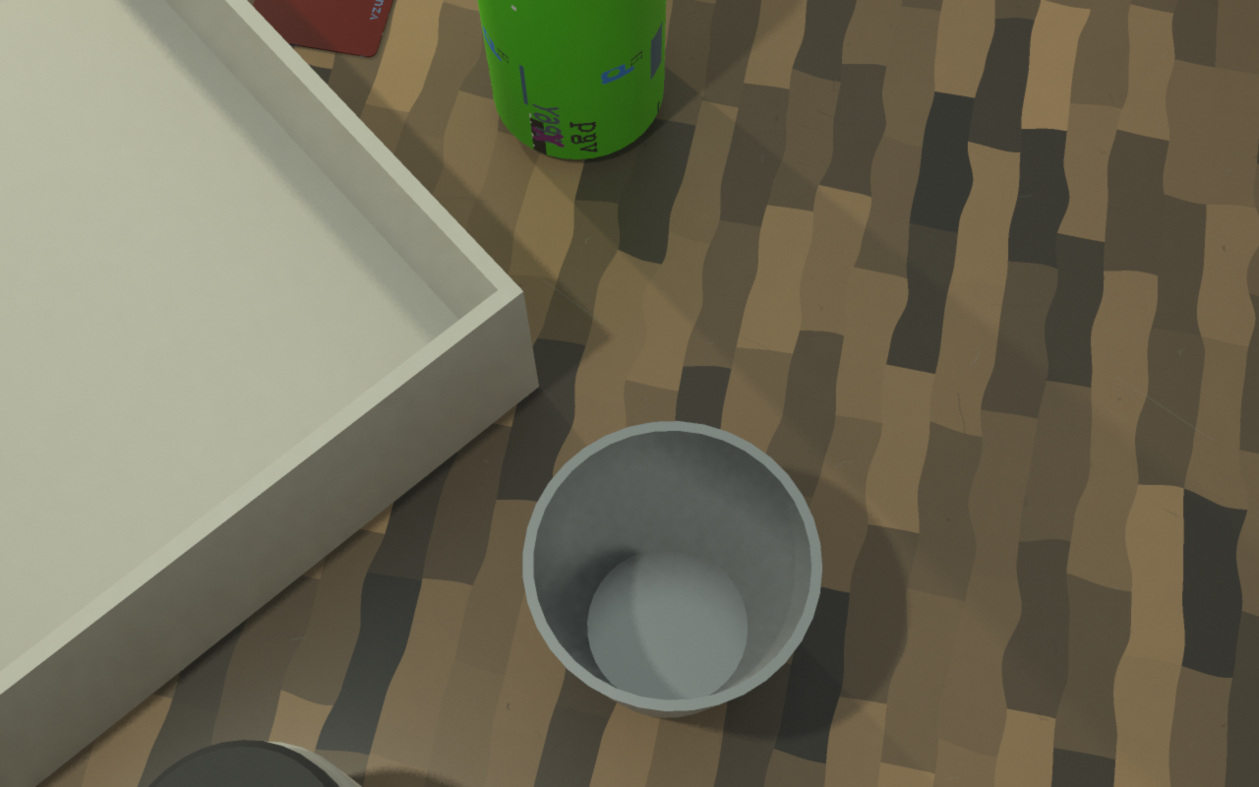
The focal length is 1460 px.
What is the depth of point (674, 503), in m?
0.462
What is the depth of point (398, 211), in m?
0.488
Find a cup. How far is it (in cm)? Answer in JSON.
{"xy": [672, 567], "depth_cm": 48.8}
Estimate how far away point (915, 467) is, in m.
0.505
